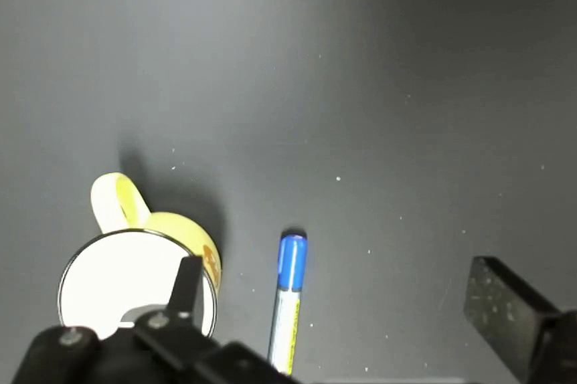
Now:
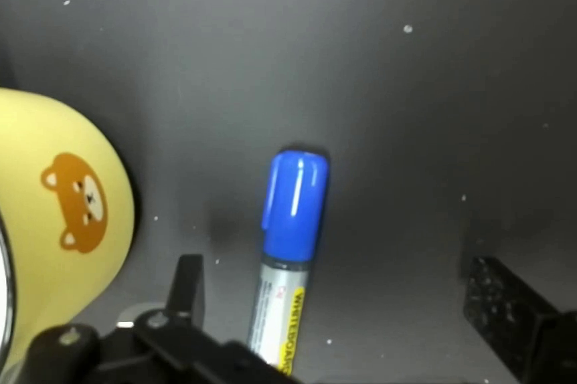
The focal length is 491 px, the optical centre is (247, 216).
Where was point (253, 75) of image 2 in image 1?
[270, 200]
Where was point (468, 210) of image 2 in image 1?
[372, 259]
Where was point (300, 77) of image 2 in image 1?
[293, 201]
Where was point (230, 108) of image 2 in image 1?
[259, 215]
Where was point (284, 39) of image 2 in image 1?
[284, 184]
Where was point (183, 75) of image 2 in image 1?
[236, 200]
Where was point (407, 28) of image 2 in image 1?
[340, 180]
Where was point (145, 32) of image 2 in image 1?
[217, 181]
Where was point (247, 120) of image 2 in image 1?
[267, 221]
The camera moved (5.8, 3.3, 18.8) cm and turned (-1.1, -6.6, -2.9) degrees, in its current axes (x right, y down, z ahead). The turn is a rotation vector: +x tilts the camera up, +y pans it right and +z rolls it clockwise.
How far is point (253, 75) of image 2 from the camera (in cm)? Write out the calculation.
Match in image 1: (270, 200)
Lens distortion: small
Corrected for the turn = (270, 200) rotated by (1.1, 6.6, 2.9) degrees = (328, 193)
Shift in y = 193 − 75 = 118 px
Pixels from centre = 193 − 216 = -23 px
Depth = (focal length × move down − pixels from centre × move ahead) ÷ shift = (491 × 3.3 − (-23) × 18.8) ÷ 118 = (1620.3 − (-432.4)) ÷ 118 = 2052.7 ÷ 118 = 17.4 cm
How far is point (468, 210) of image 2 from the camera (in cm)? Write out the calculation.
Match in image 1: (372, 259)
Lens distortion: small
Corrected for the turn = (372, 259) rotated by (1.1, 6.6, 2.9) degrees = (432, 259)
Shift in y = 259 − 210 = 49 px
Pixels from centre = 259 − 216 = 43 px
Depth = (focal length × move down − pixels from centre × move ahead) ÷ shift = (491 × 3.3 − 43 × 18.8) ÷ 49 = (1620.3 − 808.4) ÷ 49 = 811.9 ÷ 49 = 16.6 cm
